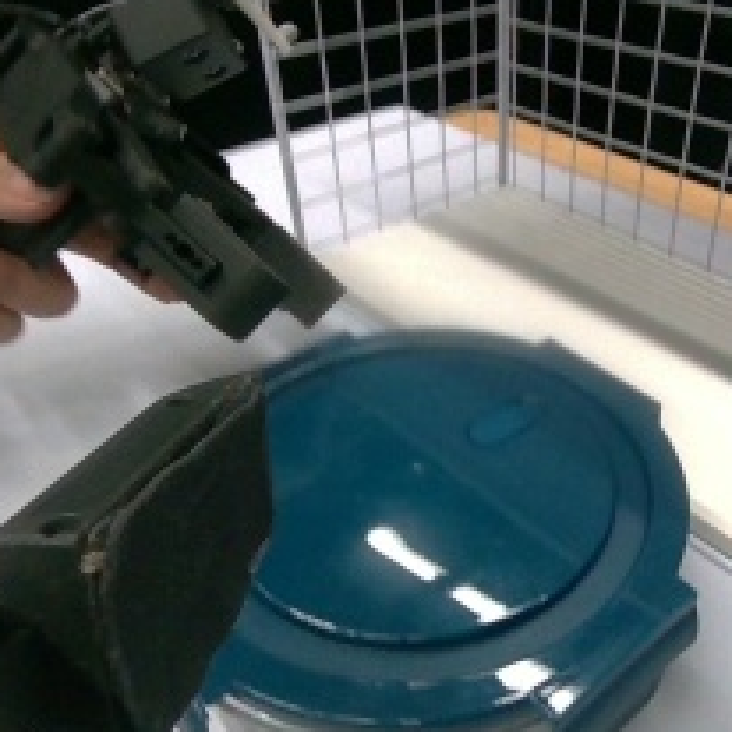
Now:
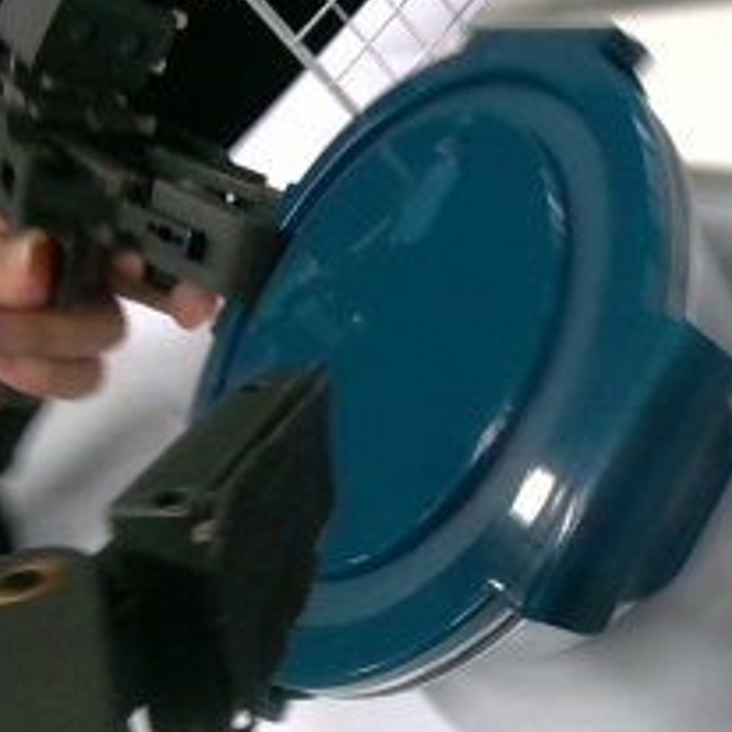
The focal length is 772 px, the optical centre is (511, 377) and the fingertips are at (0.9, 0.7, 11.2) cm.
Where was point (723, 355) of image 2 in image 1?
[693, 627]
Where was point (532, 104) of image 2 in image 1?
[603, 425]
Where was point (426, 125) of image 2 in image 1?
[511, 375]
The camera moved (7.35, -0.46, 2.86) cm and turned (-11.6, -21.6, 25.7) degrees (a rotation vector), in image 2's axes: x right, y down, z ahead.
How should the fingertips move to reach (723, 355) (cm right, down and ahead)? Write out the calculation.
In image 1: (693, 627)
Lens distortion: small
With the camera's turn undone = (693, 627) rotated by (11.6, 21.6, -25.7) degrees = (1103, 308)
Shift in x = 1103 - 723 = 380 px
Pixels from centre = 1103 - 511 = 592 px
Depth = (focal length · move right - pixels from centre · move ahead) / shift = (772 · 7.35 - 592 · 2.86) / 380 = (5674.2 - 1693.12) / 380 = 3981.08 / 380 = 10.5 cm
Right of the camera = (x - centre x) · depth / focal length = (723 - 511) · 10.5 / 772 = 2.9 cm
Down from the camera = (y - centre y) · depth / focal length = (355 - 377) · 10.5 / 772 = -0.3 cm
From the fingertips = (right, down, depth) - fingertips = (2.9, -0.3, 10.5) - (0.9, 0.7, 11.2) = (2.0, -1.0, -0.7) cm
Between the fingers? maybe
